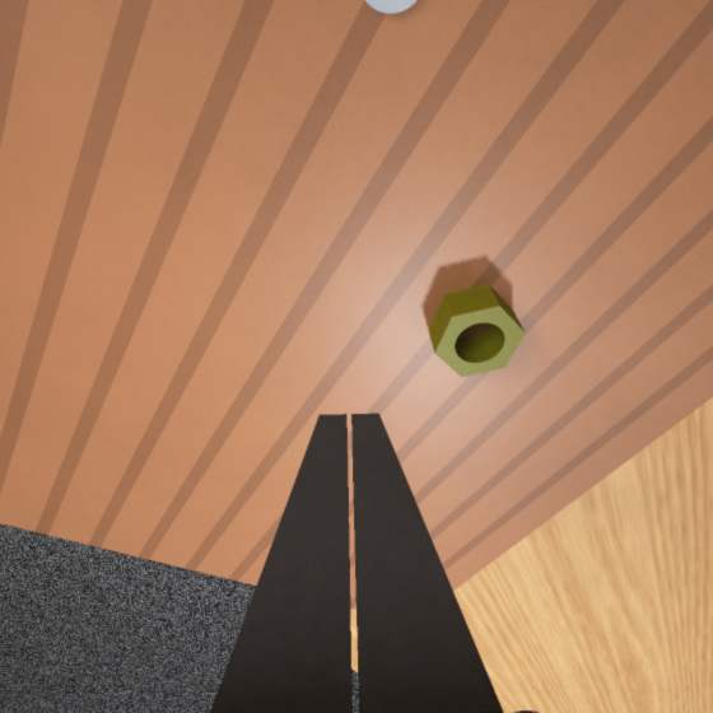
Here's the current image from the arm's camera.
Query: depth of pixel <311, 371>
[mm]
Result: 236 mm
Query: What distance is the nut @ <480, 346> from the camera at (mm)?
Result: 223 mm
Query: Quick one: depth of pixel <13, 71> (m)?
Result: 0.157 m
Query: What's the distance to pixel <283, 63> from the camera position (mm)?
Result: 159 mm
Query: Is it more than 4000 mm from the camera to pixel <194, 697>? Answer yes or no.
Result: No
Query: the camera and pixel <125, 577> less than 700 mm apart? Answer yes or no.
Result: No
